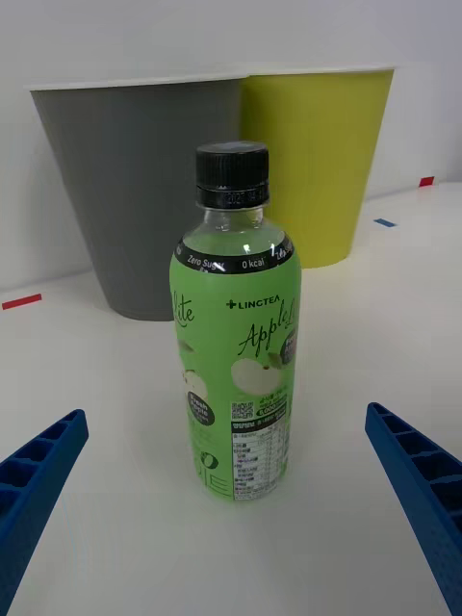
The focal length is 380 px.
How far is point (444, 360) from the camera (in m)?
0.341
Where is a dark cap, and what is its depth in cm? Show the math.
Pixel: (231, 174)
Edge pixels: (196, 175), (268, 175)
Size in pixels = 268 - 196 = 72 px
Real size ≈ 2.9 cm
Depth = focal length * real size / size in pixels = 380 * 2.9 / 72 = 15.3 cm
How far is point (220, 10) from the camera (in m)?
0.464
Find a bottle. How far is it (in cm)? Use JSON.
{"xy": [236, 292], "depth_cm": 15.6}
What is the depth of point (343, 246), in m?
0.513
